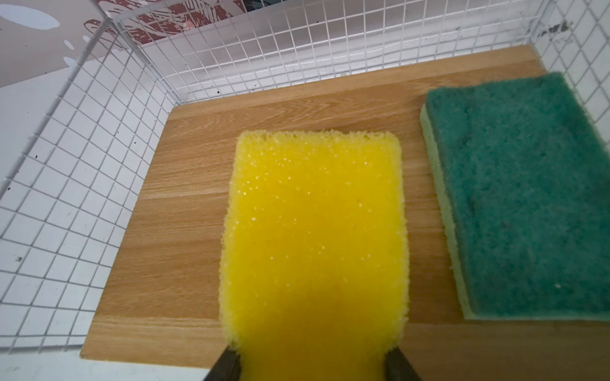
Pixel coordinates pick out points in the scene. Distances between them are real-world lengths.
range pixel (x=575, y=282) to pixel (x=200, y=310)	7 inches
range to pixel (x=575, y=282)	4 inches
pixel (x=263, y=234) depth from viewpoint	4 inches
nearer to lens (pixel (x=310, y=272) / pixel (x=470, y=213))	pixel (x=310, y=272)
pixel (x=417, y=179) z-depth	6 inches
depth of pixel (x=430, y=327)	4 inches
